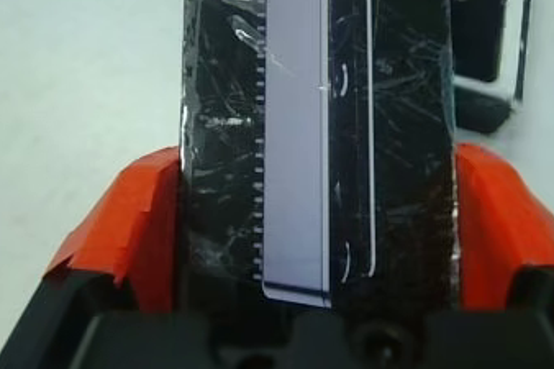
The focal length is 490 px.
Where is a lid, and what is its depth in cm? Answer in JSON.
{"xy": [318, 38], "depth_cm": 11.5}
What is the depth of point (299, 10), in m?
0.12
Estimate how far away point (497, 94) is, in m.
0.18
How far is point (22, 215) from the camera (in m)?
0.17
